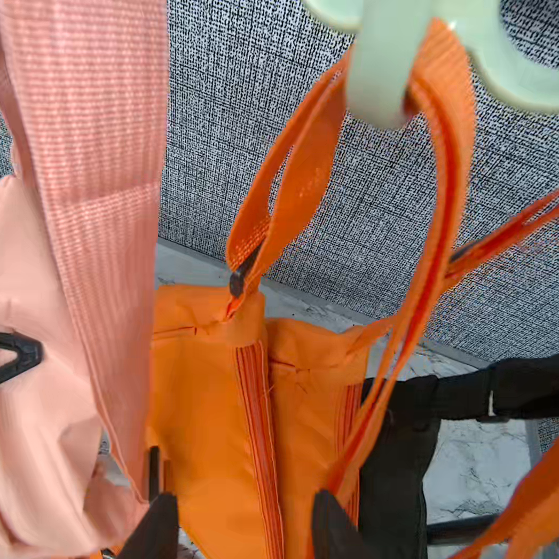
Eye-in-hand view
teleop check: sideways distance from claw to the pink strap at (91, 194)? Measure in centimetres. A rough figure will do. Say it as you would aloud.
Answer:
left: four centimetres
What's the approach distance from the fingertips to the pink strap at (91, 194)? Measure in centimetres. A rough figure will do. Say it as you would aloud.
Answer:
four centimetres
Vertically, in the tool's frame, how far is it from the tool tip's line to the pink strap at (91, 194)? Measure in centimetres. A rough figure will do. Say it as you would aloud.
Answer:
up: seven centimetres
